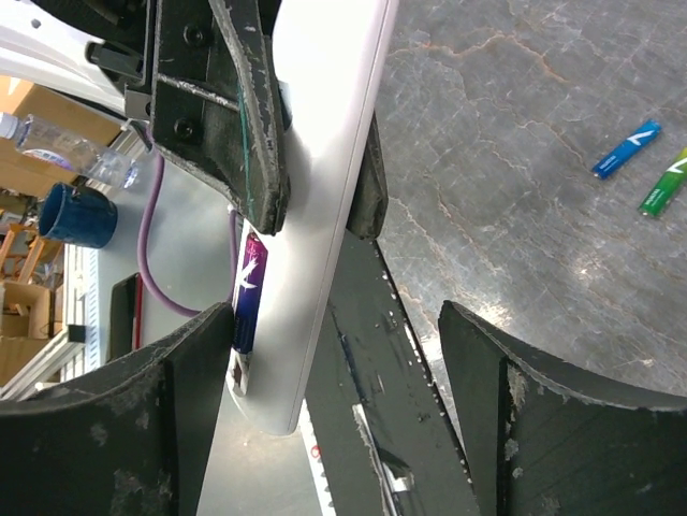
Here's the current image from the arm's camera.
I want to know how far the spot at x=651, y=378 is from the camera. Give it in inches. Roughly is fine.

9 inches.

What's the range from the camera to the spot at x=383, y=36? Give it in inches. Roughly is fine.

4 inches.

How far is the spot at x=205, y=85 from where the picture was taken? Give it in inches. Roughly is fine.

5 inches.

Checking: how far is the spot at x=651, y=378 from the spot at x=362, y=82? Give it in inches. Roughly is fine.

9 inches.

